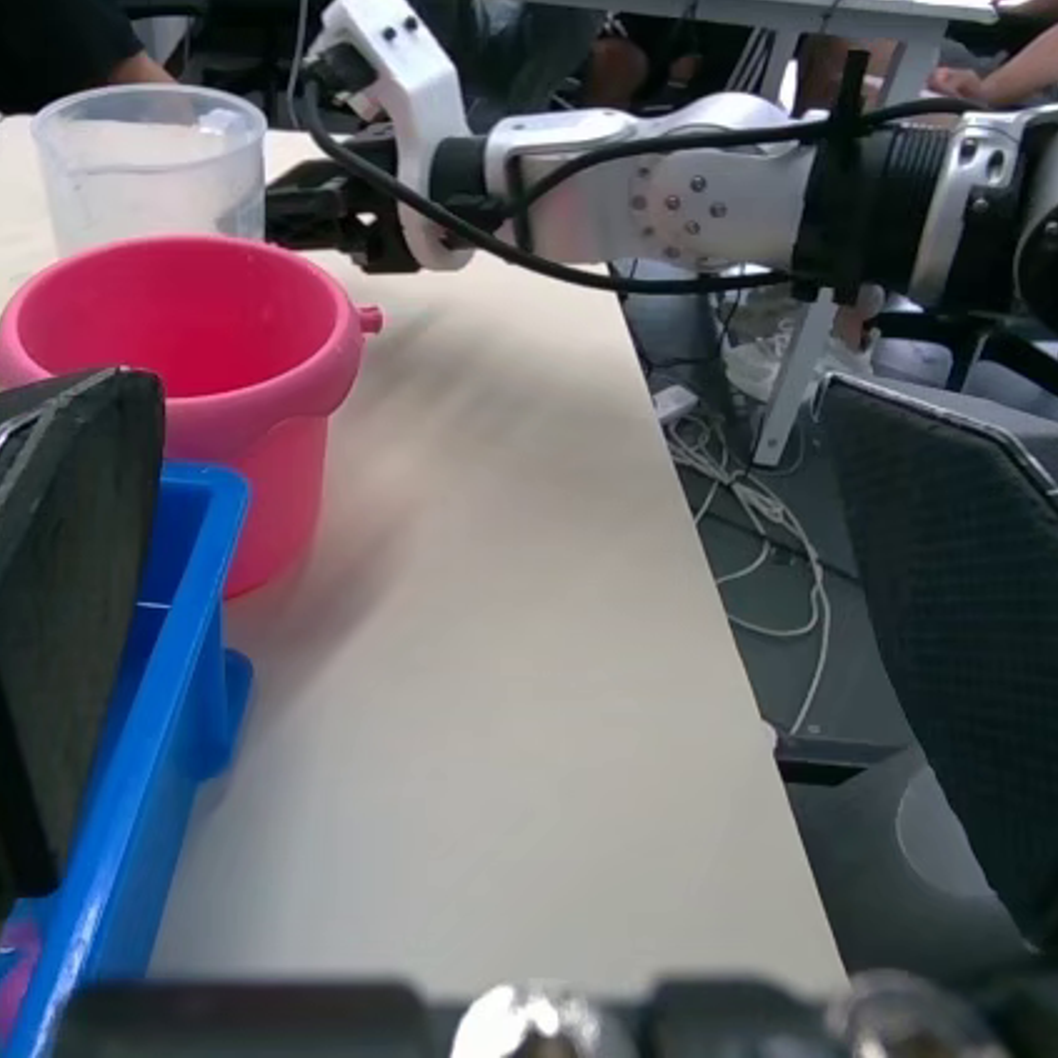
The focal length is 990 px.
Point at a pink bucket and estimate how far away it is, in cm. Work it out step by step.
Pixel: (246, 333)
Endpoints: (72, 257), (322, 469)
Size in the image = sqrt((322 - 72)^2 + (469 - 257)^2) = 328 px
True size: about 10.9 cm
Distance from the camera = focal length * true size / size in the image = 990 * 10.9 / 328 = 32.9 cm
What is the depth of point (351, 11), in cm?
37.6
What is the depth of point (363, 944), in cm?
23.5
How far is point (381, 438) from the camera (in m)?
0.388
